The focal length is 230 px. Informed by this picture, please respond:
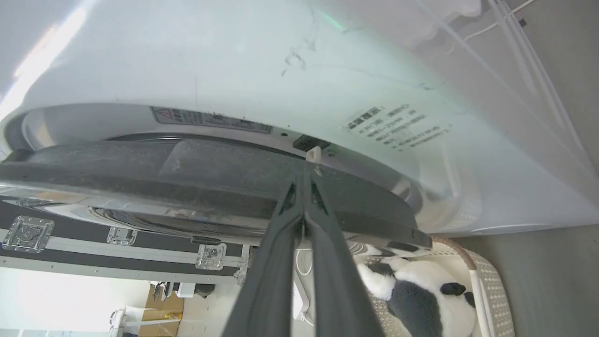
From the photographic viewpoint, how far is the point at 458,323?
369 mm

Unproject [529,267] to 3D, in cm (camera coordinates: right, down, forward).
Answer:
(40.5, 17.8, 38.0)

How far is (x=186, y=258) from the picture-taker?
93.1 cm

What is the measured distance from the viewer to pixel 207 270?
98.1 centimetres

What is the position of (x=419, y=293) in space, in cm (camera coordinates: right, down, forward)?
(22.1, 23.4, 41.3)

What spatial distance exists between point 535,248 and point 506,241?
4.3cm

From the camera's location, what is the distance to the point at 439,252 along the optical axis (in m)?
0.430

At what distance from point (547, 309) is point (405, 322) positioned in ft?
0.743

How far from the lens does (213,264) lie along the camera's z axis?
0.998m

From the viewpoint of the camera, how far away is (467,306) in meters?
0.382

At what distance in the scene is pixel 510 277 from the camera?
39.8cm

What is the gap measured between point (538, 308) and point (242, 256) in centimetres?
98.0

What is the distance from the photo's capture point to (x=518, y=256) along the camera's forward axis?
398 mm

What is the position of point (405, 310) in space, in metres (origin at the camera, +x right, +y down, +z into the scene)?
(0.201, 0.272, 0.424)

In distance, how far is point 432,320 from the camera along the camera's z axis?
15.07 inches
